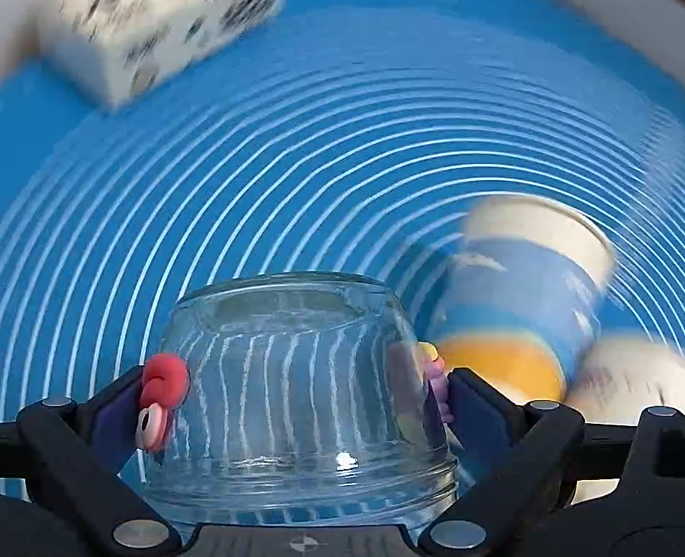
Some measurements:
Q1. Camera-to-point at [450, 343] range? Reply in plain English.
A1. Judging by eye, the point at [450, 343] is 0.183 m from the camera.

Q2. Could you check which is nearer to the camera, the point at [297, 62] or the point at [642, 85]? Reply in plain English.
A2. Of the two, the point at [297, 62] and the point at [642, 85], the one nearest the camera is the point at [297, 62].

Q3. In the actual world, the point at [570, 382] is how far from the point at [642, 85]? Reply in plain English.
A3. The direct distance between the point at [570, 382] and the point at [642, 85] works out to 0.323 m.

Q4. how far away is the point at [570, 382] from the camera in this shot
Reply in plain English.
A4. The scene depth at the point at [570, 382] is 0.181 m.

